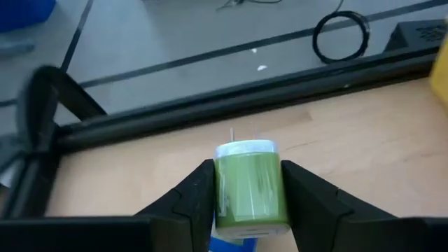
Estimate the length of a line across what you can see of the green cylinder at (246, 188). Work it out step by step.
Actual size ≈ 2.6 cm
Endpoints: (216, 191), (283, 186)
Size in the image = √((283 − 216)² + (191 − 186)²) = 67 px
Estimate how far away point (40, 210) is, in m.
0.170
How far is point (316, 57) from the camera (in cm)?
134.1
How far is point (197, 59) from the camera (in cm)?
149.9
